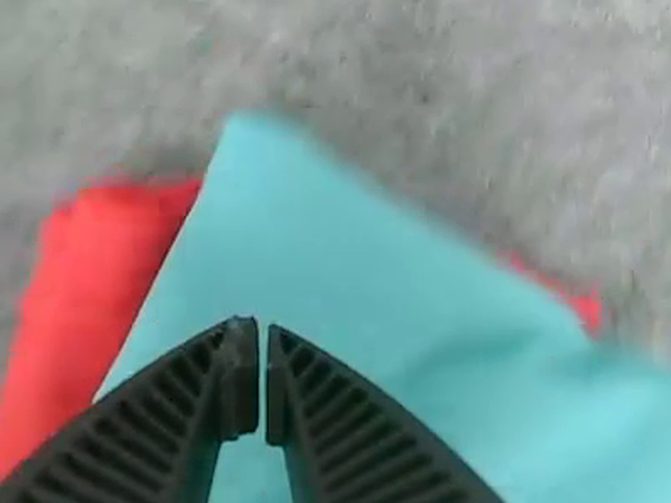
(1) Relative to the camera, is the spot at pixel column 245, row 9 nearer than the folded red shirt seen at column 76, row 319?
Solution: No
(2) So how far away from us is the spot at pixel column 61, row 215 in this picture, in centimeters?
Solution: Looks like 16 centimeters.
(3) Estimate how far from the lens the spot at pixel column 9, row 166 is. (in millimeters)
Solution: Maybe 177 millimeters.
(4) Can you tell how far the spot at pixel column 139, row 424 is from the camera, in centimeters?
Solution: Its depth is about 10 centimeters.
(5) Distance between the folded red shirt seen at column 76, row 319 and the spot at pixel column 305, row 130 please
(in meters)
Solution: Just about 0.08 meters.
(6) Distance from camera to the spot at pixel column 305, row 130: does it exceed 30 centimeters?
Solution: No
